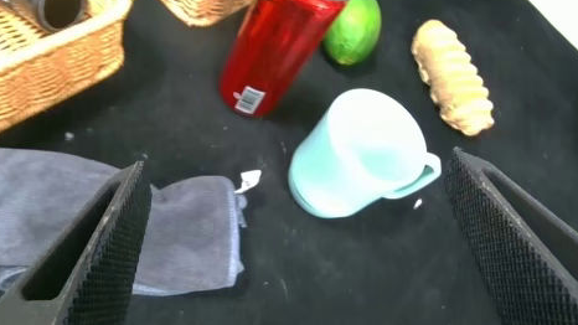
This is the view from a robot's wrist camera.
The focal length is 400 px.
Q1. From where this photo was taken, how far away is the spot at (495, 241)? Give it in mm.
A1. 98 mm.

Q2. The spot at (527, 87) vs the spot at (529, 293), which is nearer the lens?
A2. The spot at (529, 293).

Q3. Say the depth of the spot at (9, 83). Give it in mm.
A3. 244 mm.

